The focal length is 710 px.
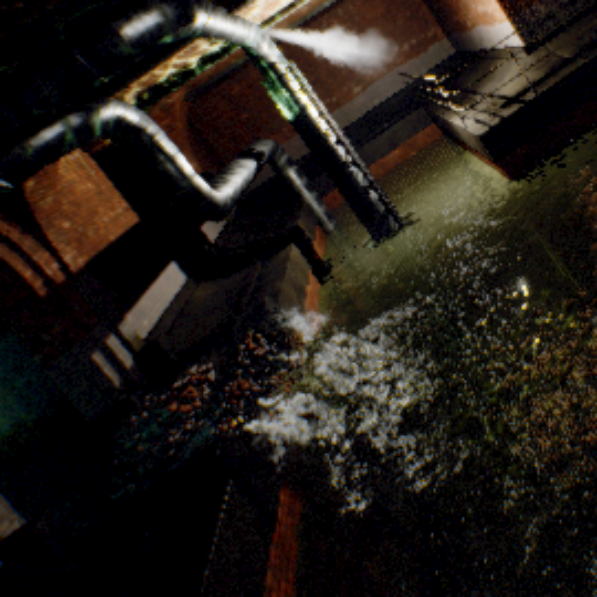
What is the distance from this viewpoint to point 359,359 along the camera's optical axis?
51.6 feet

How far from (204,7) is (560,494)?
30.8 feet

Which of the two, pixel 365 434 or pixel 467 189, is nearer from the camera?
pixel 365 434

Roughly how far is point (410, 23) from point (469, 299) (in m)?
10.6

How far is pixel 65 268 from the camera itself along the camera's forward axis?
12121 millimetres

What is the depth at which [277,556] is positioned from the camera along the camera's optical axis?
7.80 m

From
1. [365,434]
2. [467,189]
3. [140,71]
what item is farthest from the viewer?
[467,189]

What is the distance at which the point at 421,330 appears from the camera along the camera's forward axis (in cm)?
2048

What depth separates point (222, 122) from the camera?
1017 inches

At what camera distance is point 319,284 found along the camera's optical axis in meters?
16.6

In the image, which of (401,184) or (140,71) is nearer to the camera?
(140,71)

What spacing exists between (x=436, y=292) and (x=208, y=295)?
206 inches

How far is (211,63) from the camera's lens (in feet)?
51.5

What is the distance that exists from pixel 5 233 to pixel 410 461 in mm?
8165

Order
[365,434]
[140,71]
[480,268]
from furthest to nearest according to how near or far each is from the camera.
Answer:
[480,268]
[365,434]
[140,71]

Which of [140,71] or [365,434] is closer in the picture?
[140,71]

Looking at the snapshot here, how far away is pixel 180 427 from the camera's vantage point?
11.0 m

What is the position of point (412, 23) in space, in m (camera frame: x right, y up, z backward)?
(4.06, 9.96, -24.20)

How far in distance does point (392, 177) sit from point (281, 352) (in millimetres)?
13996

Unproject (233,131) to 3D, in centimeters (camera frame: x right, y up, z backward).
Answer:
(-227, 609, -2591)

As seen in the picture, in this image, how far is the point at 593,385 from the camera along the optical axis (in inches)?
527

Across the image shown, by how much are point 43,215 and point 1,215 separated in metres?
0.64

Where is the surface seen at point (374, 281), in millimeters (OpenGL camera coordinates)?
(2407, 552, -21861)
